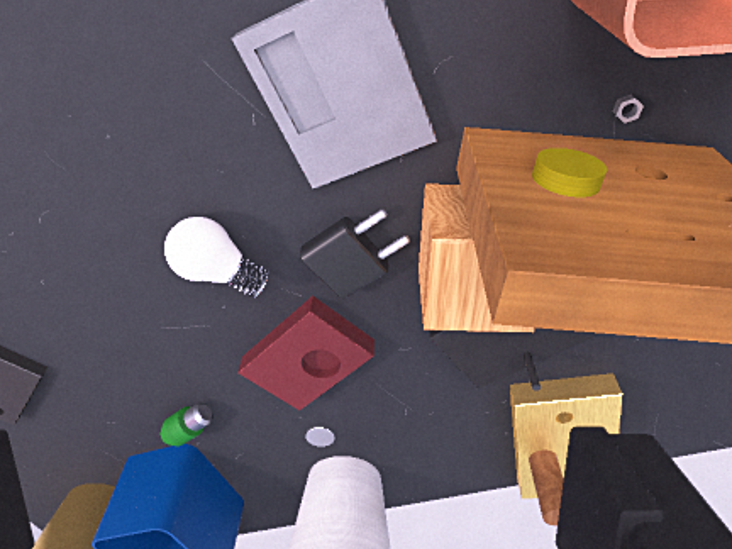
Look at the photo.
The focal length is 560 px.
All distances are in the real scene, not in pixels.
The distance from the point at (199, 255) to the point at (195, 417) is 0.139 m.
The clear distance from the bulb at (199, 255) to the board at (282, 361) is 0.030 m.
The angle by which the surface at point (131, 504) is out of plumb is 0°.
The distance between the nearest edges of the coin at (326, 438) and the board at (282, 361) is 0.033 m.
